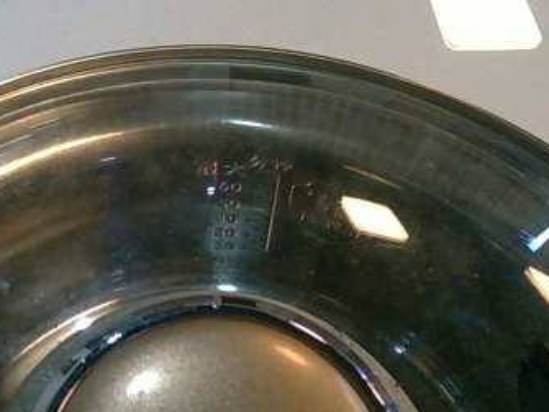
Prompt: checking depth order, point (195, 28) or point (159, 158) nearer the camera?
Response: Point (159, 158) is closest.

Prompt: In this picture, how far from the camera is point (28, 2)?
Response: Maybe 40.9 centimetres.

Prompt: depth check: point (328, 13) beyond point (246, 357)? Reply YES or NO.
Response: YES

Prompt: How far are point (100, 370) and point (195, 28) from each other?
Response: Close to 34.3 centimetres.

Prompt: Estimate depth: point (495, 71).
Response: It's roughly 40.7 centimetres from the lens.

